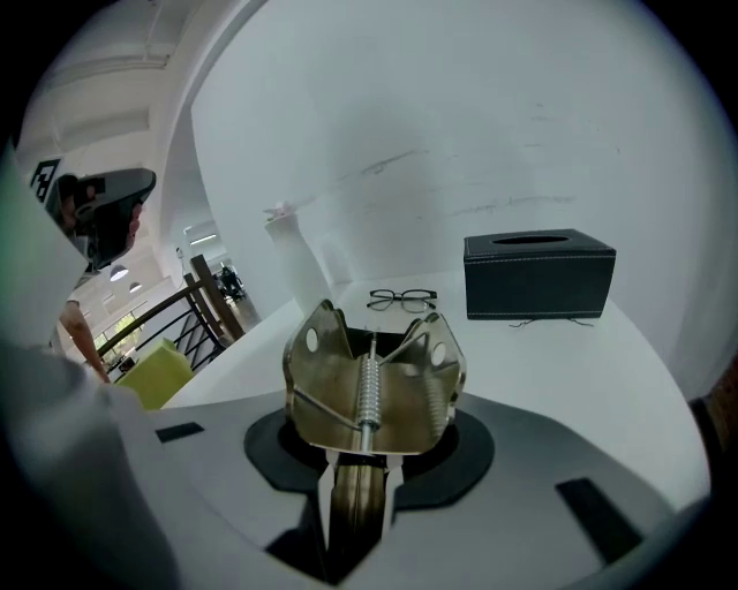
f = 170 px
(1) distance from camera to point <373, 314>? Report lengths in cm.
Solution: 33.3 cm or so.
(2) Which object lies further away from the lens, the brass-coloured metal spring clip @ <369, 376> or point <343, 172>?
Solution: Point <343, 172>, by depth.
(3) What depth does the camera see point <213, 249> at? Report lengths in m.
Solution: Estimated at 3.765 m.
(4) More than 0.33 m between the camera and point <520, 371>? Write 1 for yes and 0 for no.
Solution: 0
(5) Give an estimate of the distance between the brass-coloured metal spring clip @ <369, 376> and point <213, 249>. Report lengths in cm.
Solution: Looks like 581.2 cm.
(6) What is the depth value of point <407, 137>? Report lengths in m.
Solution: Point <407, 137> sits about 0.295 m away.
